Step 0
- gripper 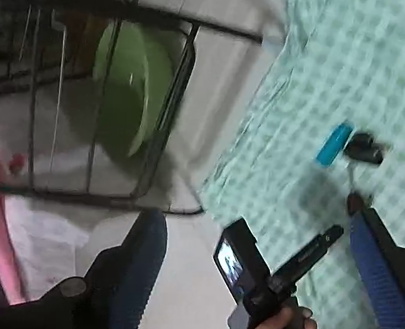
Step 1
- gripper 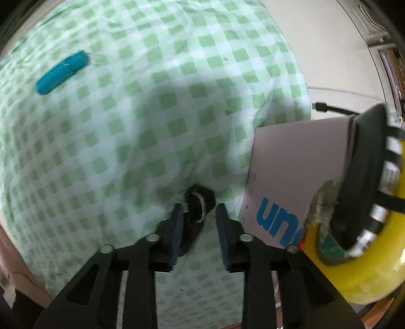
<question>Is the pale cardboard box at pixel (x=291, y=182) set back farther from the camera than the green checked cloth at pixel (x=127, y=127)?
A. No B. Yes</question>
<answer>A</answer>
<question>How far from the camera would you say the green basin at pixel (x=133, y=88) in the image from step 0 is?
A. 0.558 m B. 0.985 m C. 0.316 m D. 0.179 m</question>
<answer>B</answer>
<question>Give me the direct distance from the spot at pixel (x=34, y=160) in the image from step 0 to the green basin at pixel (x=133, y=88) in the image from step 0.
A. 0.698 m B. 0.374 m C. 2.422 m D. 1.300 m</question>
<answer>B</answer>
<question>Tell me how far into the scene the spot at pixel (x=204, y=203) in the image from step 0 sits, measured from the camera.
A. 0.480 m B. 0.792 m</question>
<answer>B</answer>
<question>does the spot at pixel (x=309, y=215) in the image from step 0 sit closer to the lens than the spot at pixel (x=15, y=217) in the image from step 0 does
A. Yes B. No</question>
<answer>A</answer>
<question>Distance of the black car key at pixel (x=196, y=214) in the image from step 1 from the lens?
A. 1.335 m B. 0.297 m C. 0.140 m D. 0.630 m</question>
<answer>C</answer>
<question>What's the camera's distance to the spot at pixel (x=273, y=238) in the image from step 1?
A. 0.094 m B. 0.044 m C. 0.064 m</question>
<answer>A</answer>
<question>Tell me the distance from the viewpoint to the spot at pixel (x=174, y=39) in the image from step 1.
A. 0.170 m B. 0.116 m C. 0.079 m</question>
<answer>B</answer>
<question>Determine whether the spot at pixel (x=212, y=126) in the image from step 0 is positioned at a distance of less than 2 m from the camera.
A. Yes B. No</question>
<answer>A</answer>
